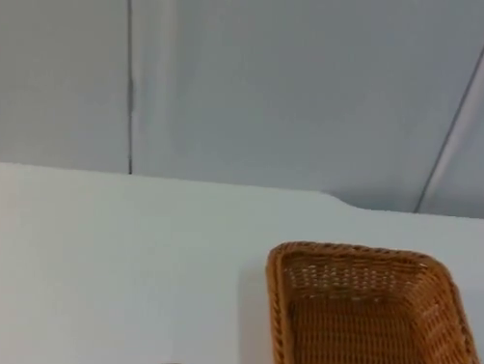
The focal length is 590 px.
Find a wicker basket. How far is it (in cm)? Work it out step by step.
Pixel: (366, 357)
Endpoints: (273, 353), (476, 353)
Size in the image = 476 − 273 = 203 px
Real size ≈ 18.2 cm
Distance from the camera = focal length × real size ÷ size in the image = 590 × 18.2 ÷ 203 = 52.9 cm
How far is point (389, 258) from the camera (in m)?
0.61
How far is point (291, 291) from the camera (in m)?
0.63
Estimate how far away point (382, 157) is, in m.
0.76
